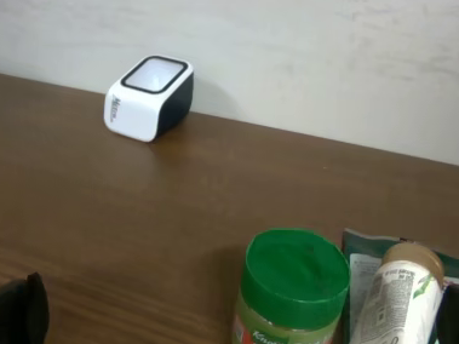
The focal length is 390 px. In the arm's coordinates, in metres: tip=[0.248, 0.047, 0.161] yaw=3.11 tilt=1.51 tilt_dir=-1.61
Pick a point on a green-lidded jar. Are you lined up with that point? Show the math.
Green-lidded jar: at (297, 269)
Where the gripper would land if lowered straight down: below the image
Gap right in the image ≈ 0.047 m
Gap up in the image ≈ 0.112 m
Image right, in the arm's axes = (cos(yaw), sin(yaw)) = (cos(3.11), sin(3.11)) = (-1.000, 0.032)
Image up, in the arm's axes = (-sin(yaw), cos(yaw)) = (-0.032, -1.000)
Move = gap right × image right + gap up × image up = 0.047 × (-1.000, 0.032) + 0.112 × (-0.032, -1.000) = (-0.051, -0.110) m
Target = tip + move = (0.248, 0.047) + (-0.051, -0.110) = (0.197, -0.063) m
Distance to move = √((-0.051)² + (-0.110)²) = 0.121 m
Lined up (within 0.02 m)? 0.121 ≥ 0.02, so no
